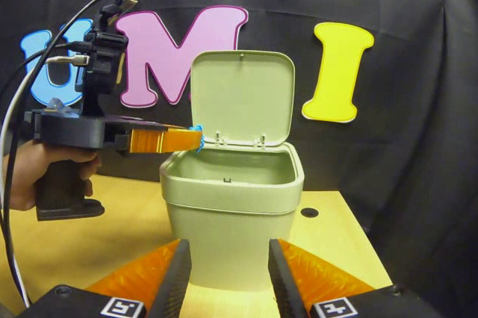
Can I get the width of the lid in m?
0.197 m
In terms of distance to the camera, which is greater: the lid or the pale green plastic bin?
the lid
